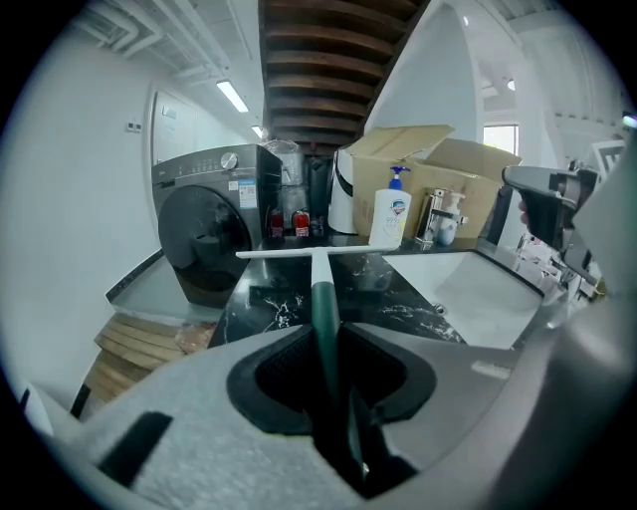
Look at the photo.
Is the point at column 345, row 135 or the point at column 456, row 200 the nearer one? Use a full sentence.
Of the point at column 345, row 135 and the point at column 456, row 200, the camera is closer to the point at column 456, row 200.
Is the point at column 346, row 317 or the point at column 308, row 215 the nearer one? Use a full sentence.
Of the point at column 346, row 317 and the point at column 308, row 215, the camera is closer to the point at column 346, row 317.
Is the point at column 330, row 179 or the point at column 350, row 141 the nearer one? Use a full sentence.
Of the point at column 330, row 179 and the point at column 350, row 141, the camera is closer to the point at column 330, row 179.
